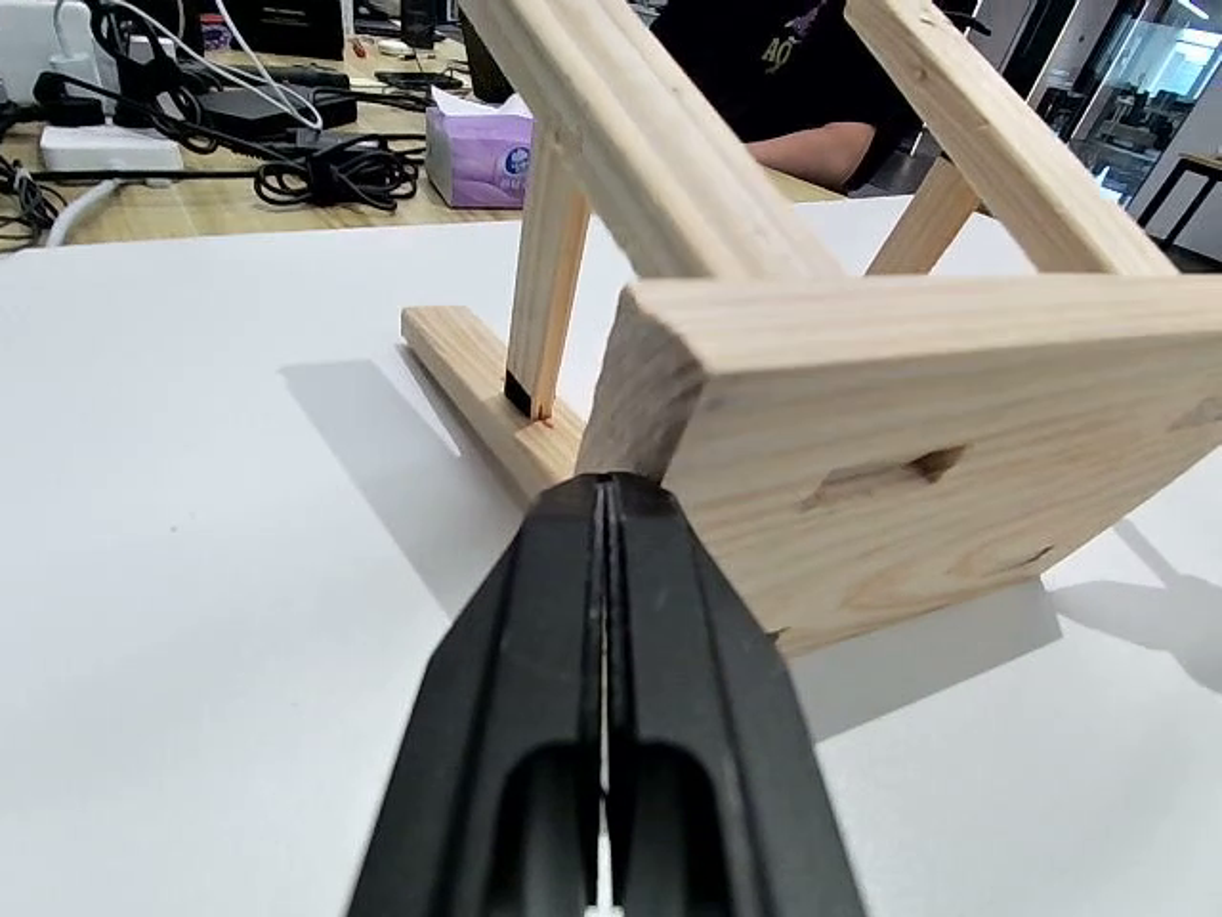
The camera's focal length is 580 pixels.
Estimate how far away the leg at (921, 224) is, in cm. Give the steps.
Real span ~ 2.1 cm
Opposite edges: (904, 214), (949, 242)
Span in the image = sqrt((949 - 904)**2 + (242 - 214)**2) = 53 px
Distance from the camera = focal length * real span / span in the image = 580 * 2.1 / 53 = 23.0 cm
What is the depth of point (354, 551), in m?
0.211
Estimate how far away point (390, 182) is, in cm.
52.9
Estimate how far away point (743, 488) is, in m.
0.108
